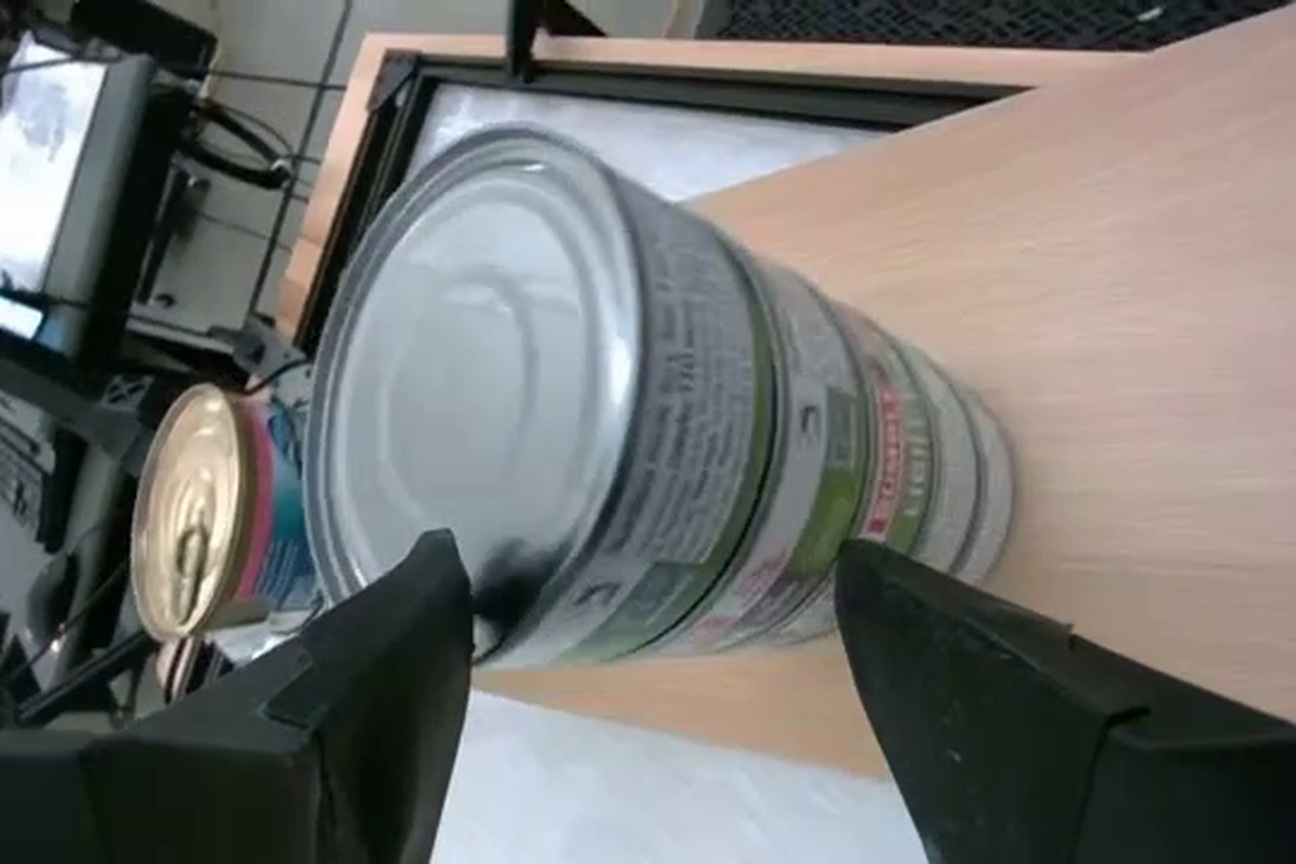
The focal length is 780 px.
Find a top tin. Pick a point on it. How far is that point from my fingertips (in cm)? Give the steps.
Where the fingertips would meet: pixel (665, 568), depth ≈ 10.9 cm
Top tin: pixel (474, 404), depth ≈ 11.8 cm
Forward = object depth - fingertip depth = 11.8 - 10.9 = 0.9 cm
Right of the fingertips ≈ -2.8 cm
Down from the fingertips ≈ -2.3 cm
Distance = sqrt(forward^2 + right^2 + down^2) = sqrt(0.9^2 + (-2.8)^2 + (-2.3)^2) = 3.7 cm
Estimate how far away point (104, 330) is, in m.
0.875
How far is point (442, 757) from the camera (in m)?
0.092
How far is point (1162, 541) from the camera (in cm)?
18.3
